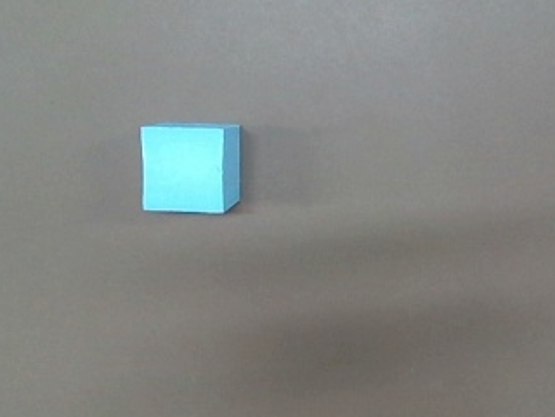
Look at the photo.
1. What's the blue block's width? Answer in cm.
7.2
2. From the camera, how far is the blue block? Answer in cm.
47.9
